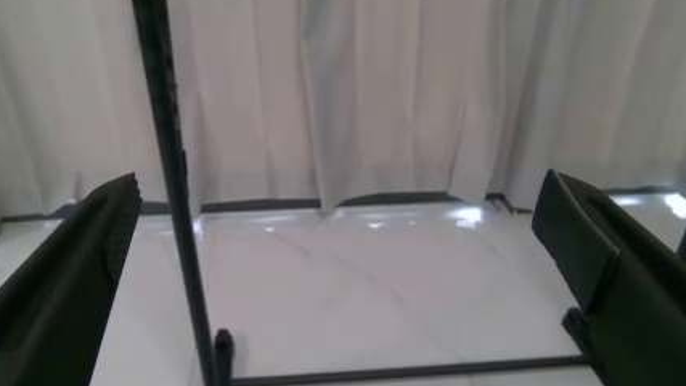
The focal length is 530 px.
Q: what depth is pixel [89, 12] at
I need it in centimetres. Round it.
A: Around 117 cm.
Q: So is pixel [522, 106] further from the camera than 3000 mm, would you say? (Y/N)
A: N.
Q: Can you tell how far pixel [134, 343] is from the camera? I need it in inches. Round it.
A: Around 41 in.
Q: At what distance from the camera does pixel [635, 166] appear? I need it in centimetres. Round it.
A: Around 155 cm.
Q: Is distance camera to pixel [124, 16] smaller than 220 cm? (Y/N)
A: Y.
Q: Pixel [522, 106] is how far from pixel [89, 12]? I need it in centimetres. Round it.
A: Around 109 cm.
